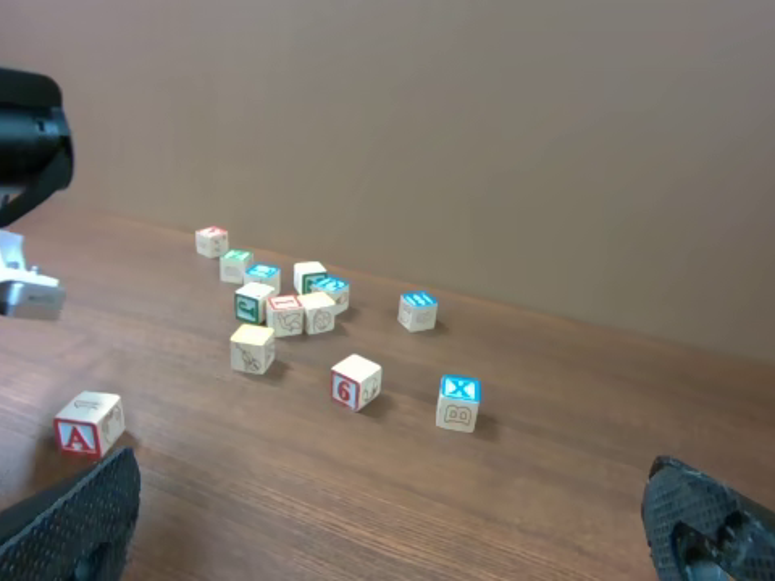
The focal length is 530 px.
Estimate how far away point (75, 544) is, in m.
0.076
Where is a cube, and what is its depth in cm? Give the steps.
Location: (356, 372)
Edge pixels: (356, 355), (356, 410)
Apparent size = 410 - 355 = 55 px
Actual size ≈ 4.4 cm
Distance = focal length × actual size / apparent size = 530 × 4.4 / 55 = 42.4 cm
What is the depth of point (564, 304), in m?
0.613
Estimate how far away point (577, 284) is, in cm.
59.9
